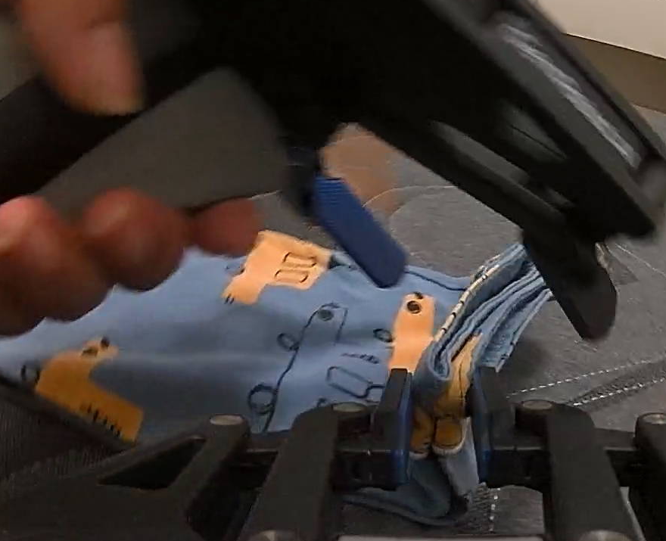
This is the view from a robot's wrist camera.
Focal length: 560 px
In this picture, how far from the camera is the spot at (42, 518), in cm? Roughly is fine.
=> The spot at (42, 518) sits about 6 centimetres away.
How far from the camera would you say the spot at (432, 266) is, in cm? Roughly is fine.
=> It's about 34 centimetres away.
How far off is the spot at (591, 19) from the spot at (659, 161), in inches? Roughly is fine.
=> My estimate is 64 inches.
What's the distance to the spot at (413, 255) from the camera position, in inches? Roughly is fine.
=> 14 inches or so.
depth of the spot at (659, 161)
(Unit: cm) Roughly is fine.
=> The spot at (659, 161) sits about 11 centimetres away.
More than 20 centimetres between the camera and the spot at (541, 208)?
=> no
